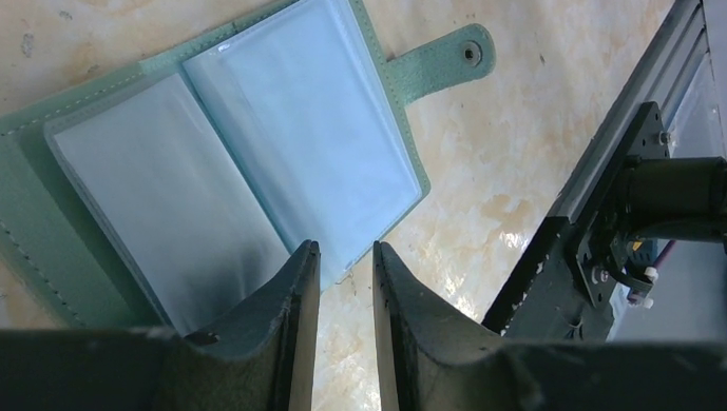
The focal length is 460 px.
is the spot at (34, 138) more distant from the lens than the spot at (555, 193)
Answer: No.
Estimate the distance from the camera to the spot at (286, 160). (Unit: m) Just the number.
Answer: 0.158
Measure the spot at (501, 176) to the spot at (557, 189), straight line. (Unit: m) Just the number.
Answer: 0.071
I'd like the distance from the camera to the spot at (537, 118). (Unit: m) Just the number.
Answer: 0.293
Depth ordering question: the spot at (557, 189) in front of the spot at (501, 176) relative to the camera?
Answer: No.
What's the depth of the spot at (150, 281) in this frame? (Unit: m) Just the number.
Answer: 0.126
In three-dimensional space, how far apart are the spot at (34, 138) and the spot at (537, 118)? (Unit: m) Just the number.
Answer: 0.269
